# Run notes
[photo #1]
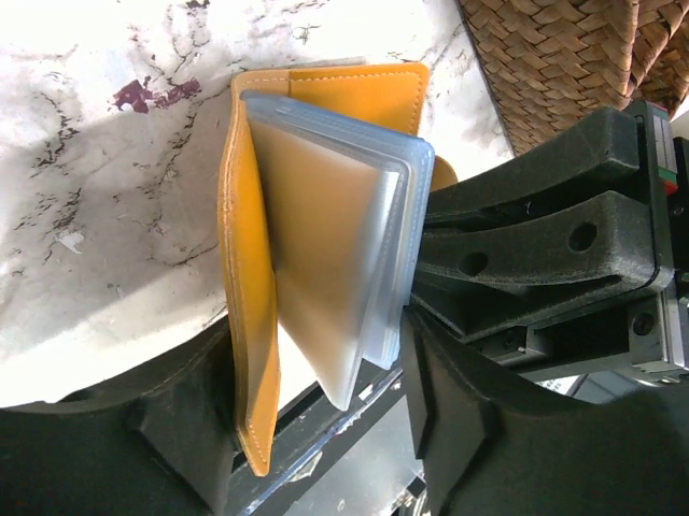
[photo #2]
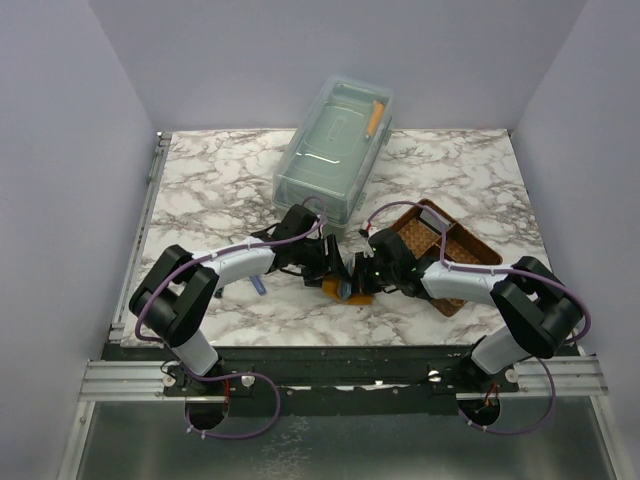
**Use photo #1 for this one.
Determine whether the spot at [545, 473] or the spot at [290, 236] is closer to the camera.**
spot at [545, 473]

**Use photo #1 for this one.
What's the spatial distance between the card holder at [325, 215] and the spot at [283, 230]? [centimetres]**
2.2

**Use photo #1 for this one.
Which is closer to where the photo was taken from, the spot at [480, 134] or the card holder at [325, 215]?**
card holder at [325, 215]

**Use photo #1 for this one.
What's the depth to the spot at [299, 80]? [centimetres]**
14.6

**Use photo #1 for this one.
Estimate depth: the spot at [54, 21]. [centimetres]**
9.8

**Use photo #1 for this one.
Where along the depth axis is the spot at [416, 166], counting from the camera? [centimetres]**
11.1

